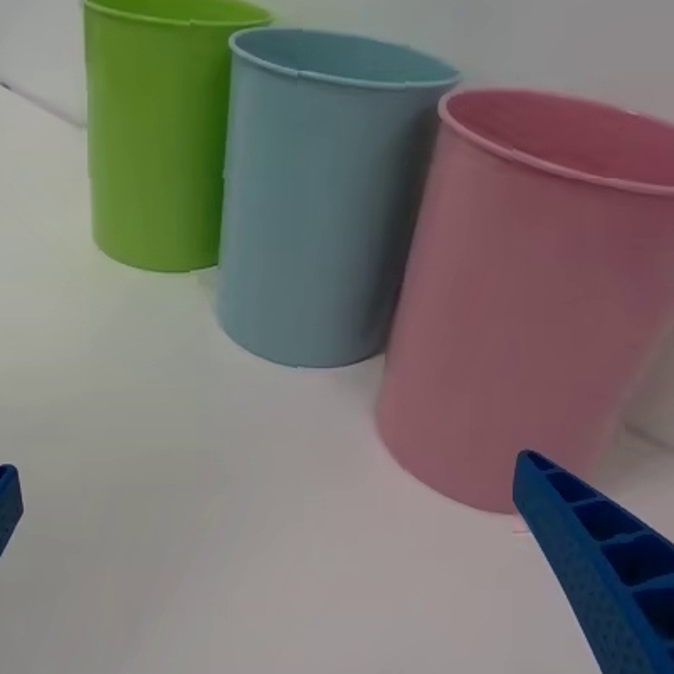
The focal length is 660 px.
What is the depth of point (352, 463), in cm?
43.4
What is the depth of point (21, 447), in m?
0.410
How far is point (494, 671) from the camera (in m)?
0.322
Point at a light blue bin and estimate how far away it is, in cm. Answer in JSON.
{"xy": [323, 221], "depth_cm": 44.7}
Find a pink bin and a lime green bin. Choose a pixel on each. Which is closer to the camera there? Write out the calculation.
Pink bin: at (542, 303), depth ≈ 33.4 cm
Lime green bin: at (162, 136), depth ≈ 54.1 cm
Depths: 33.4 < 54.1
Closer to the camera: pink bin
